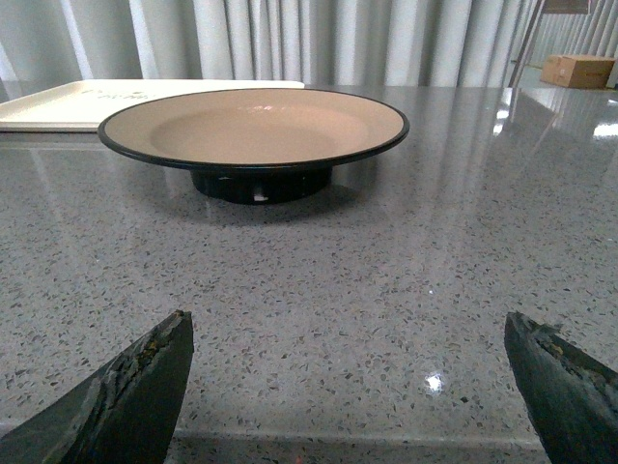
**Figure out whether the point at column 281, row 389 or the point at column 57, row 330 is nearer the camera.**
The point at column 281, row 389.

**Figure out whether the point at column 422, row 285 or the point at column 74, row 381 is nearer the camera.**
The point at column 74, row 381.

**Figure out whether the point at column 233, row 61 or the point at column 135, row 227 is nearer the camera.**
The point at column 135, row 227.

**What is the true 3D distance from the point at column 422, row 285 to the point at column 74, row 381, in inches?**
About 6.2 inches.

**What's the depth of the point at column 473, row 415 in this frame, in inches?**
About 5.2 inches.

